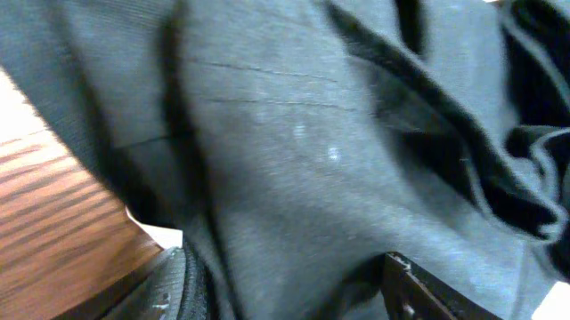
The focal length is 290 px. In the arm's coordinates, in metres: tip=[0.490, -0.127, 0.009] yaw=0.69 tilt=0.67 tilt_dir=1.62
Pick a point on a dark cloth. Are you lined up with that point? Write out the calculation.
Dark cloth: at (333, 132)
Where the gripper would land, going straight down: (281, 261)
Offset right in the image: about 0.020 m
Offset up in the image: about 0.046 m
Image right, in the arm's axes = (cos(yaw), sin(yaw)) = (cos(0.69), sin(0.69)) = (0.771, 0.637)
Image up, in the arm's axes = (-sin(yaw), cos(yaw)) = (-0.637, 0.771)
Move = offset right * image right + offset up * image up = 0.020 * (0.771, 0.637) + 0.046 * (-0.637, 0.771) = (-0.014, 0.048) m
New position = tip + move = (0.490, -0.127) + (-0.014, 0.048) = (0.476, -0.079) m
Distance to move = sqrt((-0.014)^2 + 0.048^2) = 0.050 m
Lined up (within 0.02 m)? 0.050 >= 0.02, so no
